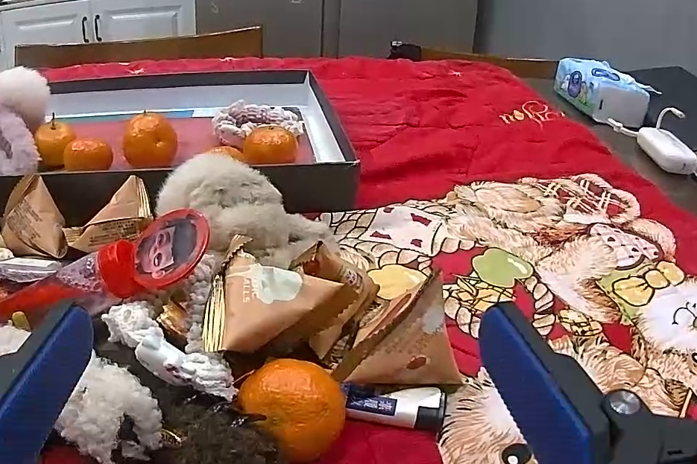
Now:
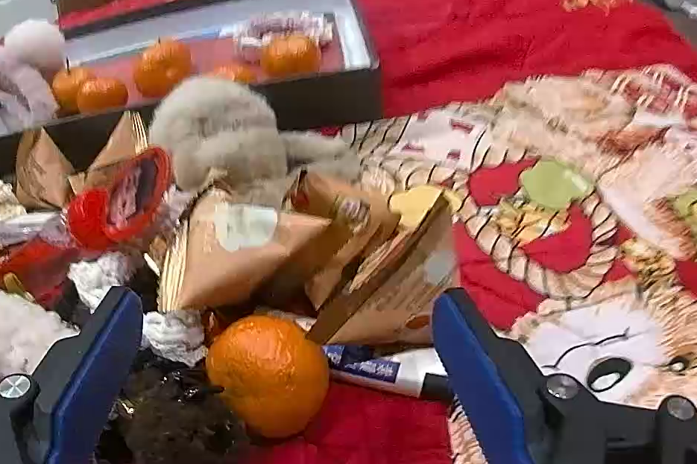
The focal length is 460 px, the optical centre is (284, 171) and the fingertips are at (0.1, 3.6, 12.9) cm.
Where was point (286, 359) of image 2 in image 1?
[320, 390]
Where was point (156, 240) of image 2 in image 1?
[174, 294]
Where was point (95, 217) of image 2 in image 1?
[127, 265]
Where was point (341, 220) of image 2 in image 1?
[347, 285]
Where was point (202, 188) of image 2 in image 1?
[233, 249]
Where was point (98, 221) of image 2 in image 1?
[129, 269]
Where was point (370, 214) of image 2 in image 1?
[363, 283]
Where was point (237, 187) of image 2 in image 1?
[255, 252]
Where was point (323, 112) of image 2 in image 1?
[302, 198]
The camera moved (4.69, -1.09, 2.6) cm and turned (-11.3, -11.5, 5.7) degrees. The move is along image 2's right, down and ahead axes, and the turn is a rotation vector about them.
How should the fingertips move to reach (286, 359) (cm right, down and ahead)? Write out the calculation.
Match in image 1: (320, 390)
Lens distortion: noticeable, but triangulation still works here
Without the rotation = (320, 390) rotated by (11.3, 11.5, -5.7) degrees = (427, 284)
Shift in x = 427 - 286 = 141 px
Pixels from centre = 427 - 284 = 143 px
Depth = (focal length · move right - pixels from centre · move ahead) / shift = (460 · 4.69 - 143 · 2.6) / 141 = (2157.4 - 371.8) / 141 = 1785.6 / 141 = 12.7 cm
Right of the camera ≈ 0.1 cm
Down from the camera ≈ 5.5 cm
From the fingertips = (right, down, depth) - fingertips = (0.1, 5.5, 12.7) - (0.1, 3.6, 12.9) = (0.0, 1.9, -0.2) cm
Would closing now pinch that exact spot? maybe
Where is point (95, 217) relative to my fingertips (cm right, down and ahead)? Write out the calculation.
Match in image 1: (127, 265)
Lens distortion: small
Without the rotation = (127, 265) rotated by (11.3, 11.5, -5.7) degrees = (232, 180)
Shift in x = 232 - 95 = 137 px
Pixels from centre = 232 - 284 = -52 px
Depth = (focal length · move right - pixels from centre · move ahead) / shift = (460 · 4.69 - (-52) · 2.6) / 137 = (2157.4 - (-135.2)) / 137 = 2292.6 / 137 = 16.7 cm
Right of the camera ≈ -7.4 cm
Down from the camera ≈ 1.8 cm
From the fingertips = (right, down, depth) - fingertips = (-7.4, 1.8, 16.7) - (0.1, 3.6, 12.9) = (-7.5, -1.8, 3.8) cm
Would closing now pinch that exact spot? no
